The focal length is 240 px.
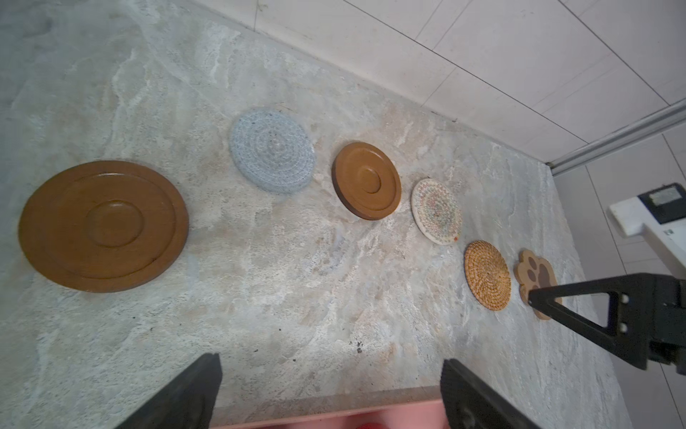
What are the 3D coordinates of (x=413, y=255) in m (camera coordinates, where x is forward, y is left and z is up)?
(0.348, -0.118, -0.038)

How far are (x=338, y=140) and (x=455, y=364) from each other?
0.314 metres

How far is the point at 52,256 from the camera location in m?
0.187

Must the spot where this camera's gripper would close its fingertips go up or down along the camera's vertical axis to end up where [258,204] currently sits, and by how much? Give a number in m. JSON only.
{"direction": "up", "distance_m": 0.075}

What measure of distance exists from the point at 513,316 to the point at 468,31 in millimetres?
434

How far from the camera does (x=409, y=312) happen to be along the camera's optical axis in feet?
1.040

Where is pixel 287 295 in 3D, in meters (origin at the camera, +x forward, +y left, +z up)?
(0.258, 0.047, -0.068)

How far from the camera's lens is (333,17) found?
357 millimetres

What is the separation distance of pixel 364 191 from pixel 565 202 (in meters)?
0.648

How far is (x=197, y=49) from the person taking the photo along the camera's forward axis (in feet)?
0.986

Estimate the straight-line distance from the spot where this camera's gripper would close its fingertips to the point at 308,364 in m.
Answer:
0.174

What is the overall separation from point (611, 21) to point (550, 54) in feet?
0.220

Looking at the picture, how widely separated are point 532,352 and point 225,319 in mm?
476

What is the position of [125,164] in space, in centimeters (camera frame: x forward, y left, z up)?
(22.5, 19.2, 5.5)

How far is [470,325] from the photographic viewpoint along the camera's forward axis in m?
0.355

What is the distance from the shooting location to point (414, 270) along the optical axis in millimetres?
340

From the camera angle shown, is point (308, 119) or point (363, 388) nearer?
point (363, 388)

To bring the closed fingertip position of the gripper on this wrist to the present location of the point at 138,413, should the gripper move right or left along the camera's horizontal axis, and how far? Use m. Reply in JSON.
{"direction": "left", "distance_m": 0.051}

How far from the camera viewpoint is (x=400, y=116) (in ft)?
1.408

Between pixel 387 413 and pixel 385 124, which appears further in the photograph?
pixel 385 124

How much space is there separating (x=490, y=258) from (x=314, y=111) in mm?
366

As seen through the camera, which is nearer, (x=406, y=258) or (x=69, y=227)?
(x=69, y=227)

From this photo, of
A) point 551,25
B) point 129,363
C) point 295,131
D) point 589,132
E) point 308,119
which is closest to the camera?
point 129,363

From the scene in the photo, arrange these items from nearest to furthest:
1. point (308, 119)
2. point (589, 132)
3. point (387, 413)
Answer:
point (387, 413), point (308, 119), point (589, 132)

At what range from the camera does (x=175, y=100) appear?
271 mm

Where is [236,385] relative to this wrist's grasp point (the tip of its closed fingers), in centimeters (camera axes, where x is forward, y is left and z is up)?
(12.4, 8.5, -8.2)

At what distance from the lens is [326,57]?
0.409 m
